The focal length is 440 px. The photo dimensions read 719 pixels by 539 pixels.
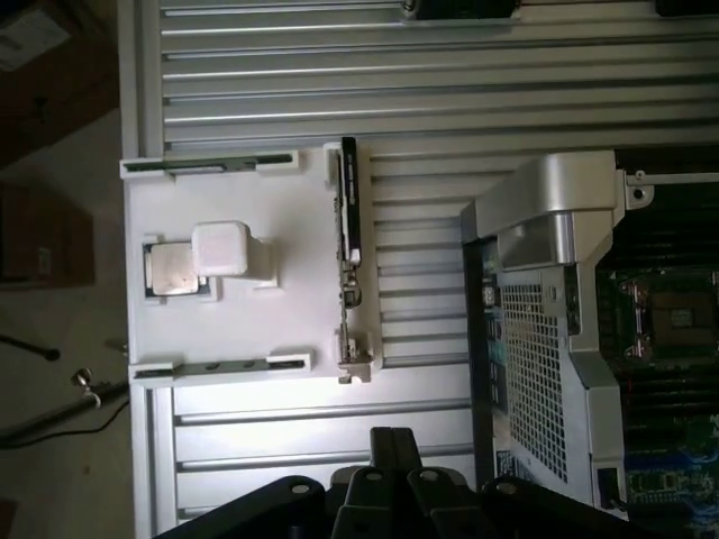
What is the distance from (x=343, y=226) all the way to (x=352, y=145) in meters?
0.06

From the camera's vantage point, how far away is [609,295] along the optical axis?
1.215ft

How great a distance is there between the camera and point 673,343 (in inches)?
14.55

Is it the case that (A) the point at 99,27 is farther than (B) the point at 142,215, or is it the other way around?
(A) the point at 99,27

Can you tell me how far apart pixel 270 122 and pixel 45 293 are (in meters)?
1.18

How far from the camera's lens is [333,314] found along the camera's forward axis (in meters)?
0.38

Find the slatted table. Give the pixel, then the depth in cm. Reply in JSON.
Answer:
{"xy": [449, 67], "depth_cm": 39.6}

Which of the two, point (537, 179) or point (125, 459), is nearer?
point (537, 179)

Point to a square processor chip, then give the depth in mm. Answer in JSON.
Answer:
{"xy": [174, 270], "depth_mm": 363}

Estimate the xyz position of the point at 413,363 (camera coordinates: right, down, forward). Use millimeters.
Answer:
(49, 78, 388)

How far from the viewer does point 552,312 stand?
0.25 meters

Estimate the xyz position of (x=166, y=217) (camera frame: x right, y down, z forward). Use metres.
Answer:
(-0.165, -0.049, 0.378)

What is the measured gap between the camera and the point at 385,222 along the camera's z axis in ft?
1.29

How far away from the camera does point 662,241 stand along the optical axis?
37.3 centimetres

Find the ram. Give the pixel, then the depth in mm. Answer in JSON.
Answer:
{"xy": [242, 164], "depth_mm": 369}

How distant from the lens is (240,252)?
0.775 ft

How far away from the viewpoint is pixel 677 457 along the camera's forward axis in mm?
365

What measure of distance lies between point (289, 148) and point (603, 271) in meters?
0.29

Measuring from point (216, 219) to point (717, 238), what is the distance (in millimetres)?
429

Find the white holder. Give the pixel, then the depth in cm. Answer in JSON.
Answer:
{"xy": [292, 326], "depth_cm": 37.6}

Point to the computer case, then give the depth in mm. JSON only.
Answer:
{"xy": [539, 213], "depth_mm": 230}

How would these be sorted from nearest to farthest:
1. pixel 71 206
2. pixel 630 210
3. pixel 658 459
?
pixel 630 210, pixel 658 459, pixel 71 206

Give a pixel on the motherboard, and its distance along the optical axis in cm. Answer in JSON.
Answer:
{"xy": [674, 326], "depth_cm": 37.0}
